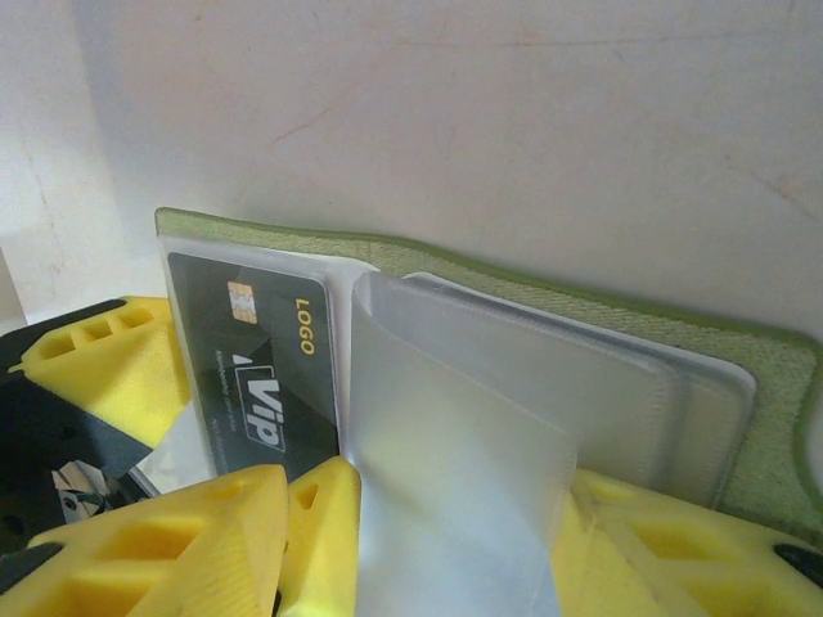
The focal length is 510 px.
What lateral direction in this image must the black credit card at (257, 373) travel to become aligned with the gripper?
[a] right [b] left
[a] right
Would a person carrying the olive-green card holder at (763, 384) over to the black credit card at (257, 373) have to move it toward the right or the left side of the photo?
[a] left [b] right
[a] left
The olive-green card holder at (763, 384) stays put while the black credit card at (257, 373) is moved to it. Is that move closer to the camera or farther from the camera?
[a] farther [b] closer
[b] closer
